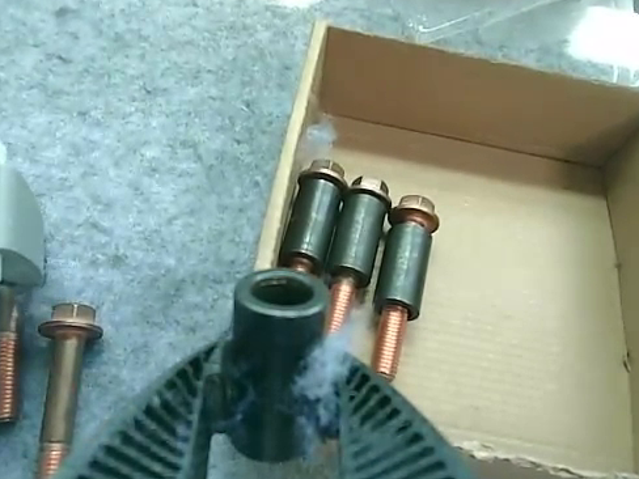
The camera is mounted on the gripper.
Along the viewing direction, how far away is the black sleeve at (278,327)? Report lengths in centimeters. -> It's about 10.6 cm away.
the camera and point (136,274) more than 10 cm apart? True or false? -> true
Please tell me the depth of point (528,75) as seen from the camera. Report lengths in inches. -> Approximately 9.5 in.
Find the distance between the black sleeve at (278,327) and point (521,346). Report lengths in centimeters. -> Approximately 15.3 cm.
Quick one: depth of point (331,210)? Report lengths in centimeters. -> Somewhere near 23.1 cm.
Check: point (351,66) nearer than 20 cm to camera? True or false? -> false
